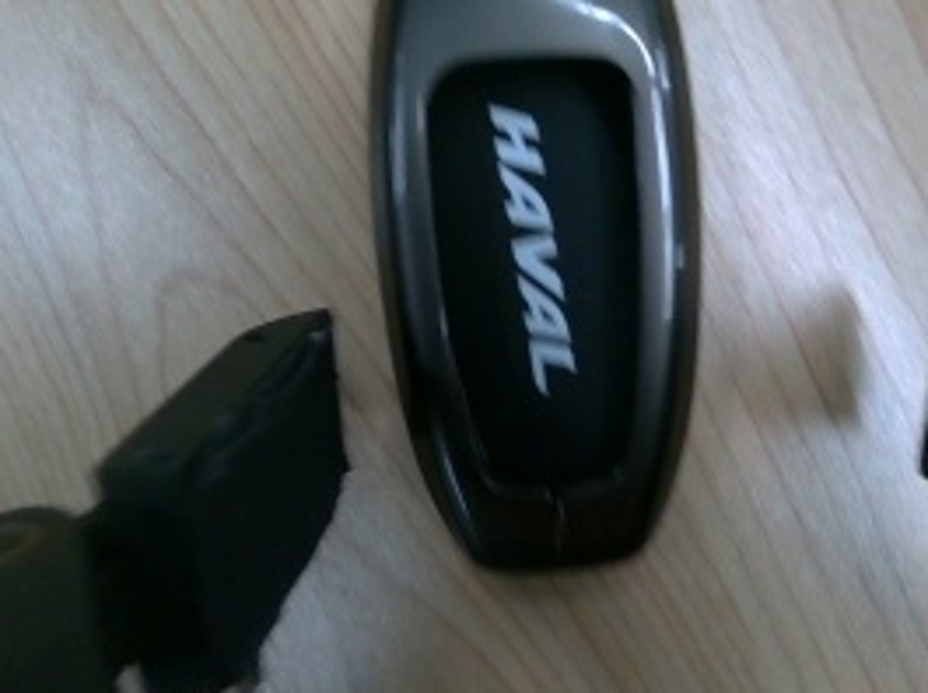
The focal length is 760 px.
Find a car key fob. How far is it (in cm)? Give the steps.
Pixel: (534, 183)
Opposite edges: (380, 233), (695, 220)
Size in pixels = √((695 - 380)² + (233 - 220)²) = 315 px
Real size ≈ 3.9 cm
Distance from the camera = focal length × real size / size in pixels = 760 × 3.9 / 315 = 9.4 cm
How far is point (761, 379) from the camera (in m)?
0.115
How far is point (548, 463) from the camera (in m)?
0.094
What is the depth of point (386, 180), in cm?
9.3
